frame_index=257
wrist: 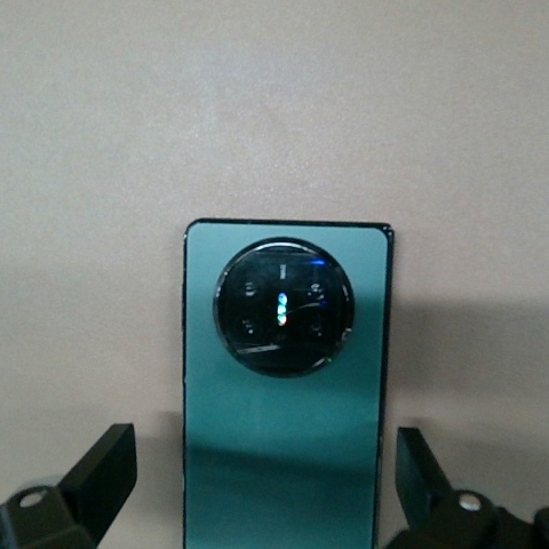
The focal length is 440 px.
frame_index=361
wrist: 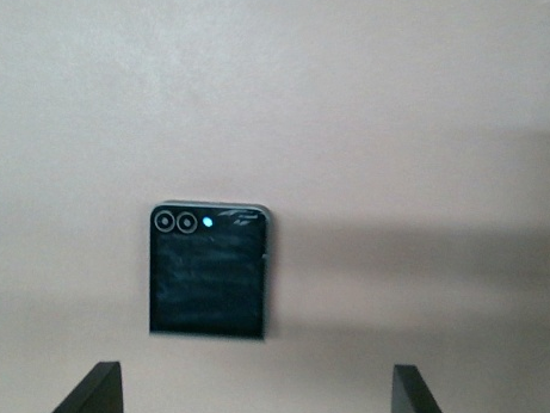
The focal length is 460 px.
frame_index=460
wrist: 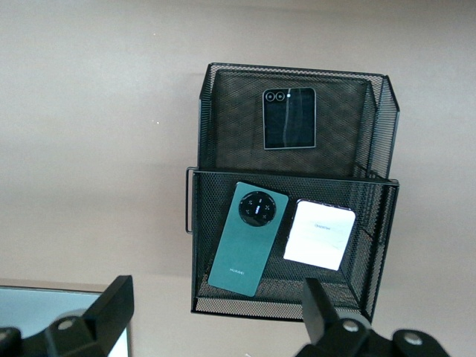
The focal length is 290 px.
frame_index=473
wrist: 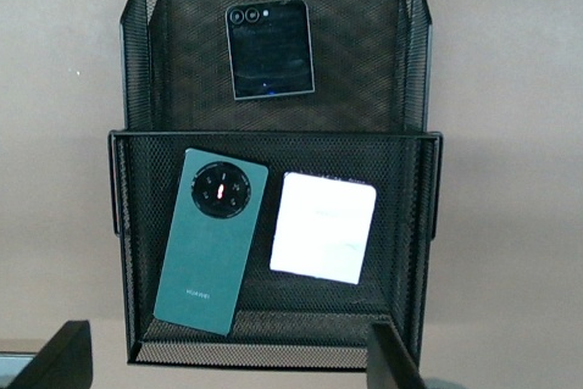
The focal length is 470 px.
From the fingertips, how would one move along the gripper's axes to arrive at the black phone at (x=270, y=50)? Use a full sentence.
Expressed in the hand's own frame, the displacement to the black phone at (x=270, y=50) is 2 cm to the right, 13 cm up and 27 cm forward.
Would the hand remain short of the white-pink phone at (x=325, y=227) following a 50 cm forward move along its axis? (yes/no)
no
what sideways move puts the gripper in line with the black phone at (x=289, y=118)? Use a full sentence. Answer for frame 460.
The arm's lateral step to align the jaws with the black phone at (x=289, y=118) is 10 cm to the right.
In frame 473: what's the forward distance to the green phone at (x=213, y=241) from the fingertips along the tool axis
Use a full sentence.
Projected onto the approach axis, the distance from the fingertips to the green phone at (x=213, y=241) comes to 23 cm.
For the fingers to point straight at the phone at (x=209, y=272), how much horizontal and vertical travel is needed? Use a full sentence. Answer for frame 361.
For the TCP to aim directly at the phone at (x=209, y=272), the required in-plane correction is 4 cm to the left and 1 cm up.
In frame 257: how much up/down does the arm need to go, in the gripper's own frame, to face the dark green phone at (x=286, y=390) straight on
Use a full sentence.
From the hand camera's perspective, the dark green phone at (x=286, y=390) is offset from the gripper centerline by 2 cm up.
